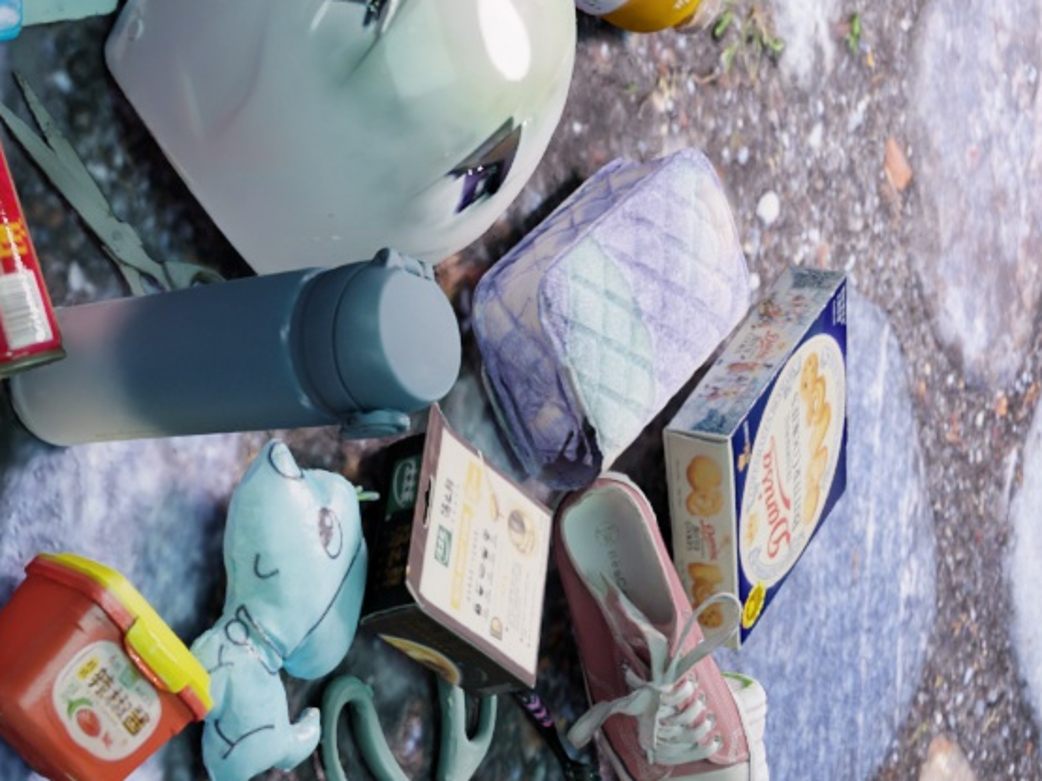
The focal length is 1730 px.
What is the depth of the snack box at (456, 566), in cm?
92.5
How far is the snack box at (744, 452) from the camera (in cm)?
111.1
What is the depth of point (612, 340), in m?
0.978
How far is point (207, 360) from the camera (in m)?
0.680
